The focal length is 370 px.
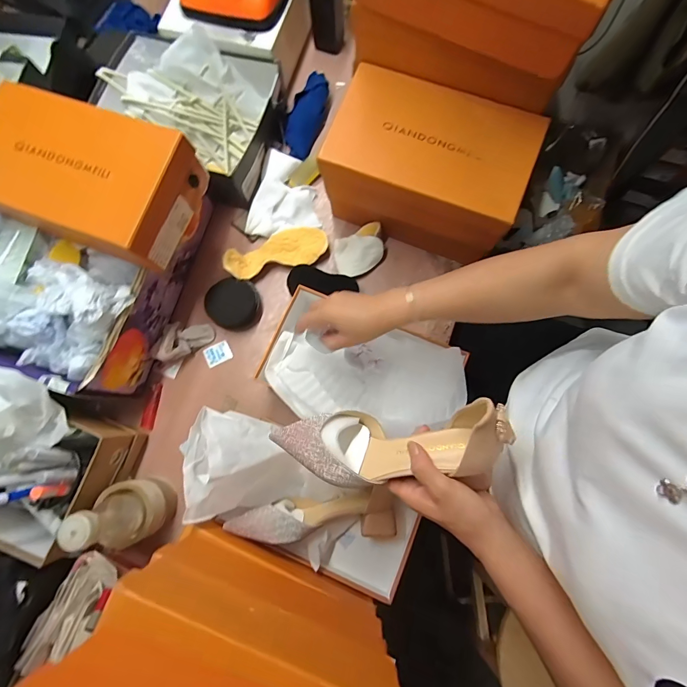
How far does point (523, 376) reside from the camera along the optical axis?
473 millimetres

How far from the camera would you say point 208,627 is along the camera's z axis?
342 millimetres

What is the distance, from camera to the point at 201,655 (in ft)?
1.05

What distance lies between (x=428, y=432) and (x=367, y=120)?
1.436ft

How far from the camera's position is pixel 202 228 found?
693mm

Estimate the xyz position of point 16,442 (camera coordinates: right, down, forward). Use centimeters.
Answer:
(-44.2, 13.4, 50.1)

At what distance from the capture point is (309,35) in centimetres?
75.8

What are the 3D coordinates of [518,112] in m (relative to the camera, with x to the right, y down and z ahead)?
(0.247, -0.327, 0.524)

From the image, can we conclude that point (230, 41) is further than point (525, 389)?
Yes

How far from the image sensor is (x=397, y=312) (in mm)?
460

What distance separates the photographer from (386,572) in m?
0.58

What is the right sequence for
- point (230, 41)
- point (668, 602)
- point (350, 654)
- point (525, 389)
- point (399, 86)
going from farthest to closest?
point (230, 41)
point (399, 86)
point (525, 389)
point (350, 654)
point (668, 602)

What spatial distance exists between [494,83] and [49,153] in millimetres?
604

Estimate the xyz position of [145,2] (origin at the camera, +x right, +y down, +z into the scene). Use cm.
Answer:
(-44.8, -77.0, 83.8)

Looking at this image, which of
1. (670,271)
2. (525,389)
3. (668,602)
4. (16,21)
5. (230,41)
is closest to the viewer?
(668,602)

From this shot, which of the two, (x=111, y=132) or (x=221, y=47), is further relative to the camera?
(x=221, y=47)

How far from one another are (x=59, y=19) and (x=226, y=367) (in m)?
0.86

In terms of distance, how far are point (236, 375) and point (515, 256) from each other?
18.89 inches

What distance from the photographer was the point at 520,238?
102.5 cm

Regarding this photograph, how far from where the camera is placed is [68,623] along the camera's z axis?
53.4cm

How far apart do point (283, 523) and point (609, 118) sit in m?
1.27

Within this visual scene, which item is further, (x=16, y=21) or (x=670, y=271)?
(x=16, y=21)

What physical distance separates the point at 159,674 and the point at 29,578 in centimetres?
33.8
